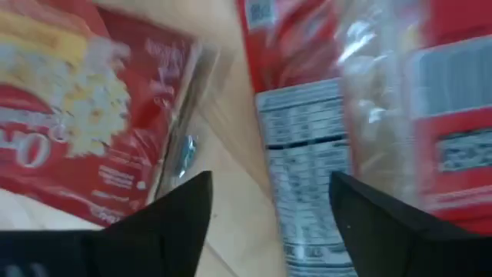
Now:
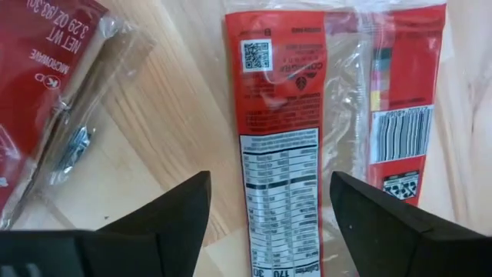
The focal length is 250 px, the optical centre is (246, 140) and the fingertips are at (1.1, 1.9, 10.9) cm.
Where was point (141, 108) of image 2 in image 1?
[230, 114]
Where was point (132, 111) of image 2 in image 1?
[224, 117]
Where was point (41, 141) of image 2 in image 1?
[162, 151]
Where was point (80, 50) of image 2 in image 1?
[180, 74]
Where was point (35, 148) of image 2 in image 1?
[159, 157]
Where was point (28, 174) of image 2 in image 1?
[156, 178]
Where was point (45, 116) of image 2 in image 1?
[163, 131]
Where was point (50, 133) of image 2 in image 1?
[167, 145]
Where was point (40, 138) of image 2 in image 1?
[161, 149]
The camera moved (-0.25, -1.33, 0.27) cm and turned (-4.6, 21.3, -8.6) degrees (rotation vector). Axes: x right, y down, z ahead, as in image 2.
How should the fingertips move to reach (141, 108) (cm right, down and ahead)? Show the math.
In image 1: (230, 114)
Lens distortion: small
Corrected for the turn = (230, 114) rotated by (4.6, -21.3, 8.6) degrees = (135, 80)
Parallax in y = 80 - 108 = -28 px
Pixels from centre = 80 - 140 = -60 px
Depth = (focal length * move down - pixels from centre * move ahead) / parallax = (250 * (-1.33) - (-60) * 0.27) / (-28) = (-332.5 - (-16.2)) / (-28) = -316.3 / (-28) = 11.3 cm
Right of the camera = (x - centre x) * depth / focal length = (141 - 246) * 11.3 / 250 = -4.7 cm
Down from the camera = (y - centre y) * depth / focal length = (108 - 140) * 11.3 / 250 = -1.4 cm
Offset = (right, down, depth) - fingertips = (-4.7, -1.4, 11.3) - (1.1, 1.9, 10.9) = (-5.8, -3.3, 0.4) cm
Between the fingers? no
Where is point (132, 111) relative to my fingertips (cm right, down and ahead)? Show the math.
In image 1: (224, 117)
Lens distortion: small
Corrected for the turn = (224, 117) rotated by (4.6, -21.3, 8.6) degrees = (128, 82)
Parallax in y = 82 - 111 = -29 px
Pixels from centre = 82 - 140 = -58 px
Depth = (focal length * move down - pixels from centre * move ahead) / parallax = (250 * (-1.33) - (-58) * 0.27) / (-29) = (-332.5 - (-15.66)) / (-29) = -316.84 / (-29) = 10.9 cm
Right of the camera = (x - centre x) * depth / focal length = (132 - 246) * 10.9 / 250 = -5.0 cm
Down from the camera = (y - centre y) * depth / focal length = (111 - 140) * 10.9 / 250 = -1.3 cm
Offset = (right, down, depth) - fingertips = (-5.0, -1.3, 10.9) - (1.1, 1.9, 10.9) = (-6.1, -3.2, 0.0) cm
Between the fingers? no
